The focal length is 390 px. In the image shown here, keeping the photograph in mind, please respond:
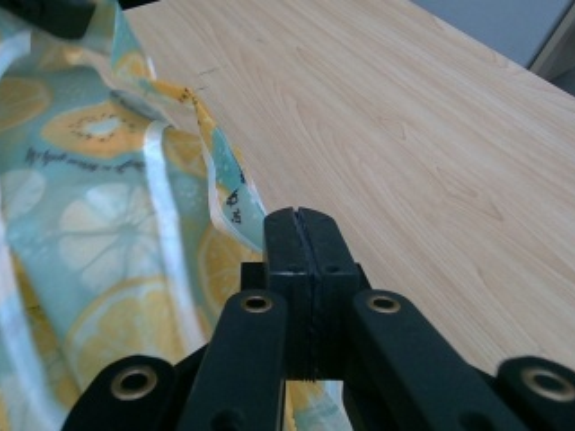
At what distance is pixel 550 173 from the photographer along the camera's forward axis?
0.329 m

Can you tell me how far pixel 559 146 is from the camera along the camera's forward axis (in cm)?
35.0

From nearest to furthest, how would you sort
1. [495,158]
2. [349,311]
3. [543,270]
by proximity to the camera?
[349,311] → [543,270] → [495,158]

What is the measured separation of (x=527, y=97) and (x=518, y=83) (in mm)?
23

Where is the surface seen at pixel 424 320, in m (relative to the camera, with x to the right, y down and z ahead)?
(0.023, 0.018, 0.067)

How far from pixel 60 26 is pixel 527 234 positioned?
31.5 centimetres

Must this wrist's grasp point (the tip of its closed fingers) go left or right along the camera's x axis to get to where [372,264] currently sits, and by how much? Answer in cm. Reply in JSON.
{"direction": "right", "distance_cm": 5.5}

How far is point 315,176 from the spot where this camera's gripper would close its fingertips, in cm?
19.6

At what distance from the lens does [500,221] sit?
295 mm

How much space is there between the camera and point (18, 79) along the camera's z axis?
0.177 m

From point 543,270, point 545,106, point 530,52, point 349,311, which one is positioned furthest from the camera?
point 530,52

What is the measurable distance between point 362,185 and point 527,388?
25.5cm

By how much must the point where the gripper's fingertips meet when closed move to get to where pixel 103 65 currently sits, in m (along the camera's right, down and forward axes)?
(-0.090, -0.078, 0.068)

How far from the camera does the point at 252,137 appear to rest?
0.323m

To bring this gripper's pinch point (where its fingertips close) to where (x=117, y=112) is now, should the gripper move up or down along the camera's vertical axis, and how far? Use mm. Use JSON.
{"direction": "up", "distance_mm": 57}

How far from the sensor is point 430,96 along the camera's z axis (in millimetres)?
377

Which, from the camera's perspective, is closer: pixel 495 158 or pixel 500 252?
pixel 500 252

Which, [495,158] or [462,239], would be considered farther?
[495,158]

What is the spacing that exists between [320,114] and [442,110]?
114mm

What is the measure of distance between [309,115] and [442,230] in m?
0.147

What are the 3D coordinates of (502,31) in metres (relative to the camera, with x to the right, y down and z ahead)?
(0.673, -0.580, 1.268)

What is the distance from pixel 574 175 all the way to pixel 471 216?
109mm

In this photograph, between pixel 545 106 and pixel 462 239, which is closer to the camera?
pixel 462 239

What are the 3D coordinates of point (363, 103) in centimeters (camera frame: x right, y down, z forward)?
(6.9, -10.2, 36.1)

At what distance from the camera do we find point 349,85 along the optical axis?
1.235 feet

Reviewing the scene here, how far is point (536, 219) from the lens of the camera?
299 mm

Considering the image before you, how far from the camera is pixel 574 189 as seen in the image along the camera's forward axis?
32.1 cm
